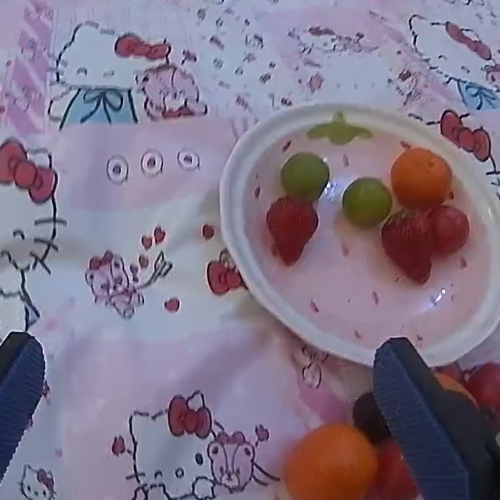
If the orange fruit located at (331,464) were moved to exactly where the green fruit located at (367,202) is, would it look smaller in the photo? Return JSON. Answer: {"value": "yes"}
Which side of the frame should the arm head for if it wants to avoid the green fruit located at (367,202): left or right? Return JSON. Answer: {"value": "left"}
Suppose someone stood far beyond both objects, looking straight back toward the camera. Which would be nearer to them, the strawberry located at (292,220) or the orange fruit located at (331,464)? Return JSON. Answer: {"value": "the strawberry"}
